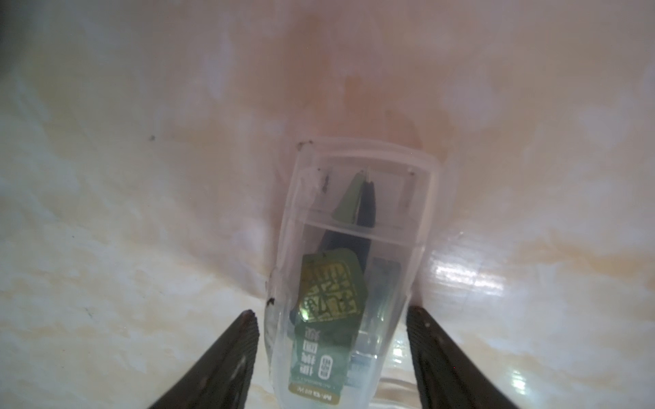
Need the closer of the surface at (597, 256) and the table at pixel (142, 247) to the camera. Use a full sentence. Answer: Of the surface at (597, 256) and the table at pixel (142, 247), the shallower in depth is the surface at (597, 256).
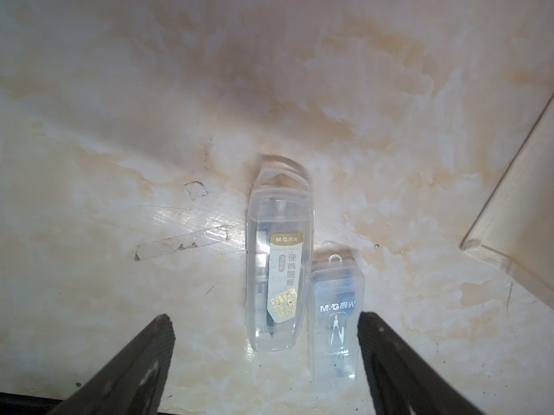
Need the closer of the surface at (105, 47) and the surface at (427, 173) to the camera. Use a full sentence. Answer: Of the surface at (105, 47) and the surface at (427, 173), the shallower in depth is the surface at (105, 47).
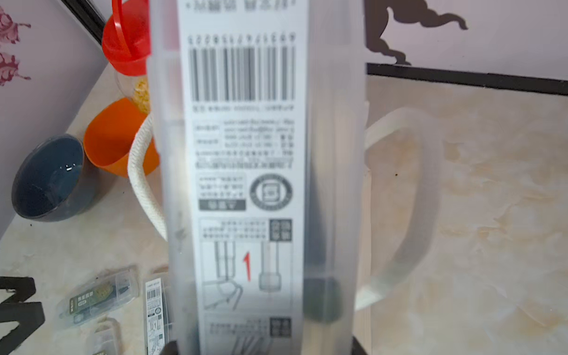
Need the closer of the surface at (31, 206) and the surface at (551, 173) to the camera. Use a full sentence. Answer: Of the surface at (31, 206) and the surface at (551, 173), the shallower in depth is the surface at (551, 173).
